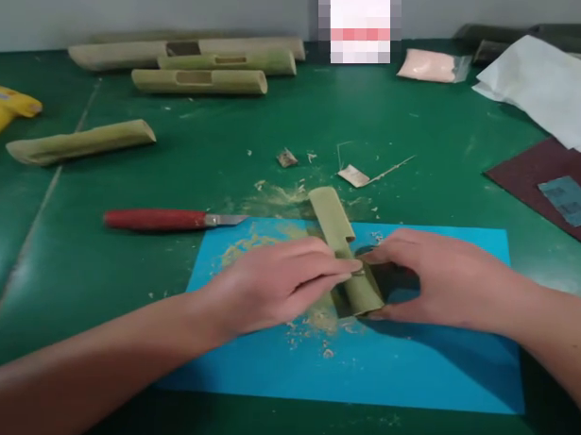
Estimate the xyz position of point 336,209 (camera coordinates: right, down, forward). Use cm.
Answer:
(4.5, -0.9, 29.0)

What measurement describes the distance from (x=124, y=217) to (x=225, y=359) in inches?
8.02

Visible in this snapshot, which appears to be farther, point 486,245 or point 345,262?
point 486,245

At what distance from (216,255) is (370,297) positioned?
0.161 metres

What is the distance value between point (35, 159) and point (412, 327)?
45.2 centimetres

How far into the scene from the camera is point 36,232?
0.374 m

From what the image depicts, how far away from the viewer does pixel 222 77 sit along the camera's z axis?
1.382 feet

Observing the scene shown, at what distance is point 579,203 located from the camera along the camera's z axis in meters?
0.258

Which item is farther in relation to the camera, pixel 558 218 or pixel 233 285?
pixel 558 218

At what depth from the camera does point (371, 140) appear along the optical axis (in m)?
0.357

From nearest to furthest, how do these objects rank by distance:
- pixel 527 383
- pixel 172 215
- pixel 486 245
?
pixel 527 383
pixel 486 245
pixel 172 215

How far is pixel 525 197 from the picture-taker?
276 mm

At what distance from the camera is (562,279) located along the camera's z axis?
0.221 meters

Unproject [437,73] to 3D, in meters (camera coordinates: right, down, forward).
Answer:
(0.183, -0.232, 0.389)

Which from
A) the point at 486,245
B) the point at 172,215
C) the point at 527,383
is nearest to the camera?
the point at 527,383

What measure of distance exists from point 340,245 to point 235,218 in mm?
116

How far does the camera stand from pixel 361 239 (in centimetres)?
28.8

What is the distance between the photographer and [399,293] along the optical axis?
24.4 cm

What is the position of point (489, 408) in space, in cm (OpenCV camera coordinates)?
(15.0, 19.4, 17.3)

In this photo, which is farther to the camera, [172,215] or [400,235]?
[172,215]

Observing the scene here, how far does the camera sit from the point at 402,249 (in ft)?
0.690

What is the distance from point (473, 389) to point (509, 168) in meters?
0.291

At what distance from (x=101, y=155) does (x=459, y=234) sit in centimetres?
41.7
